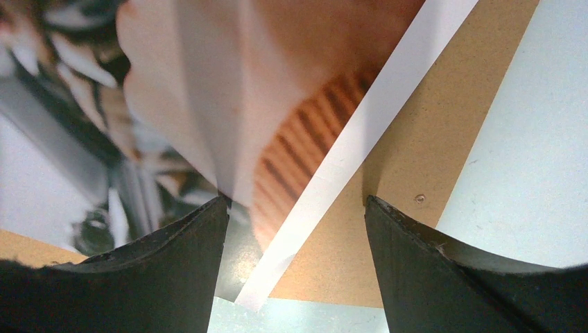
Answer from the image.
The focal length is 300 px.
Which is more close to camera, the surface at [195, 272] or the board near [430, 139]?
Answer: surface at [195, 272]
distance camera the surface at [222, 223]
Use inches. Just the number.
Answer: 5.4
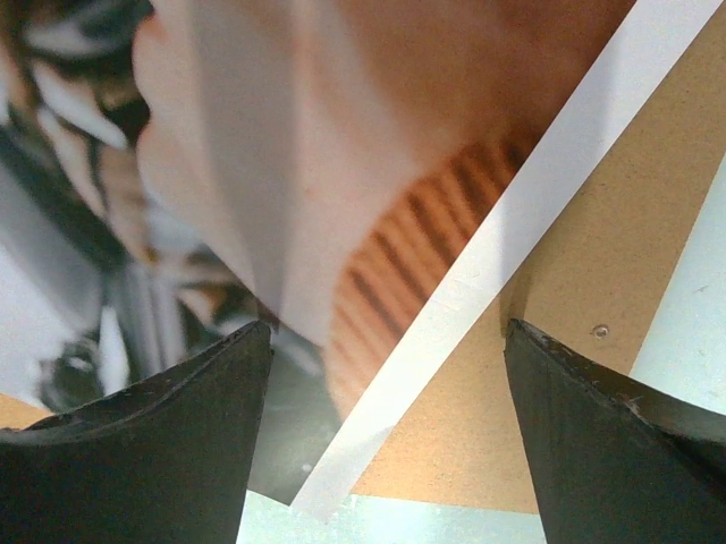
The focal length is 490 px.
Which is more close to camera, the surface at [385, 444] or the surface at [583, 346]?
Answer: surface at [583, 346]
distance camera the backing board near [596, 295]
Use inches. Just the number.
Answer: 5.7
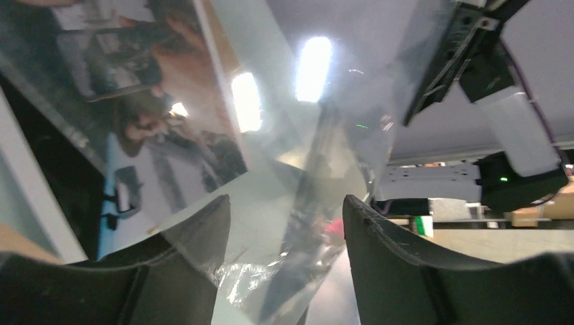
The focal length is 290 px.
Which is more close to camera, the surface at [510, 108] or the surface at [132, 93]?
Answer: surface at [132, 93]
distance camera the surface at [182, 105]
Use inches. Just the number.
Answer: 15.6
